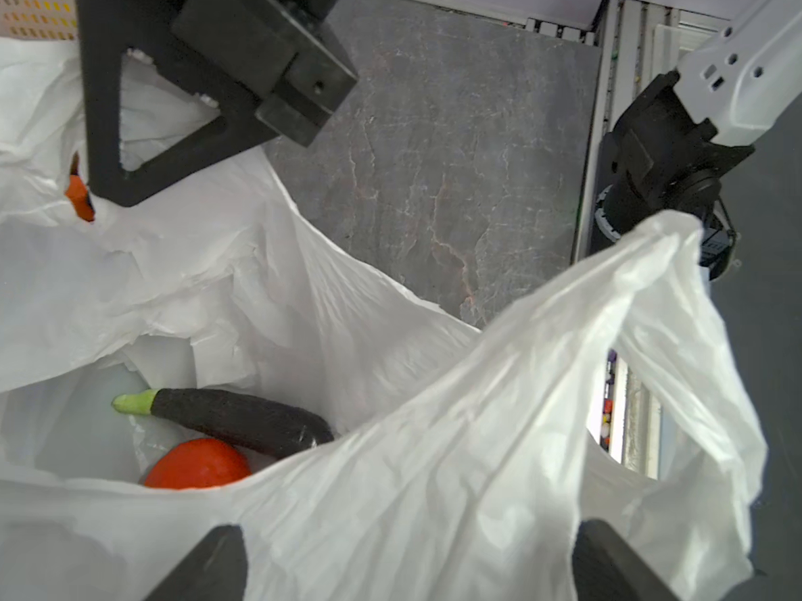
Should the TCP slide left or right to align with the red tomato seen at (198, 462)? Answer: Left.
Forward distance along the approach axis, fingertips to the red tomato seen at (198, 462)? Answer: 164mm.
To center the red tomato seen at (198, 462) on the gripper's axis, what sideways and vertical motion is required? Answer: 132mm left; 143mm down.
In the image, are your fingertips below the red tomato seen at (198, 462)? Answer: Yes.
